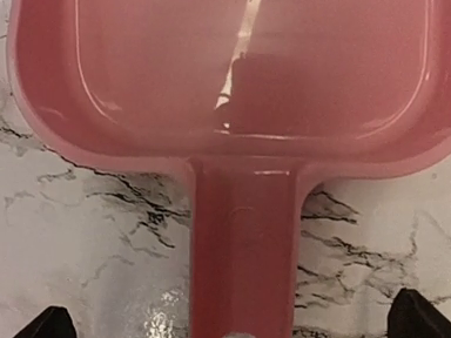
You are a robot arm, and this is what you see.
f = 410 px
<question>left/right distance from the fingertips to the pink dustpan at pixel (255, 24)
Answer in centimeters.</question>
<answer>About 1.2 centimeters right, I think.</answer>
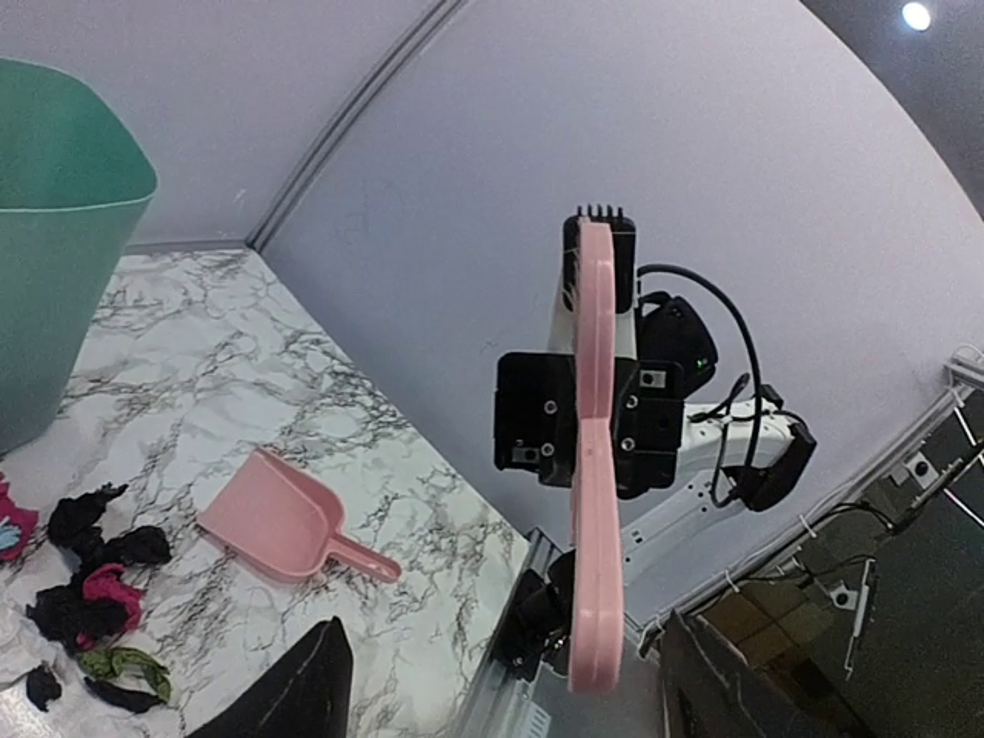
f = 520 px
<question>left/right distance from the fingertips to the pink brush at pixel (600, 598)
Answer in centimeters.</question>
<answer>About 1.8 centimeters right, I think.</answer>
